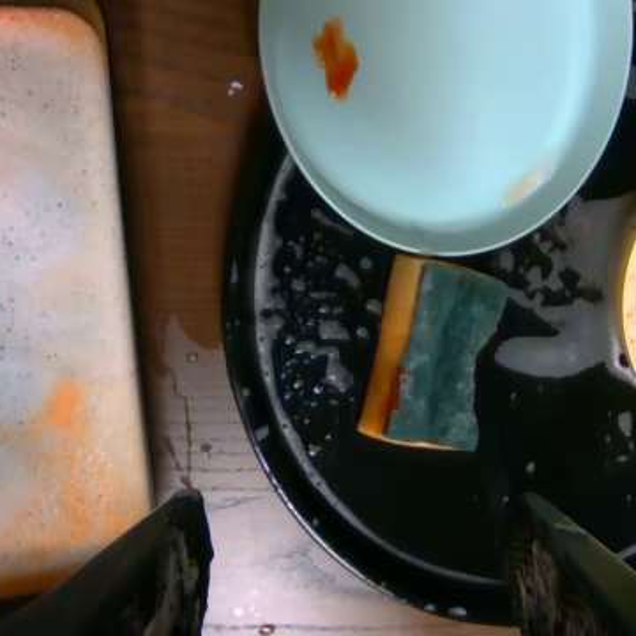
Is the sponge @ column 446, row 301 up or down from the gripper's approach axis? It's down in the gripper's frame.
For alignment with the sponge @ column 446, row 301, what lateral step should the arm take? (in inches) From here, 1.7in to the right.
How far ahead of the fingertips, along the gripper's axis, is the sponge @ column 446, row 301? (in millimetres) 181mm ahead.
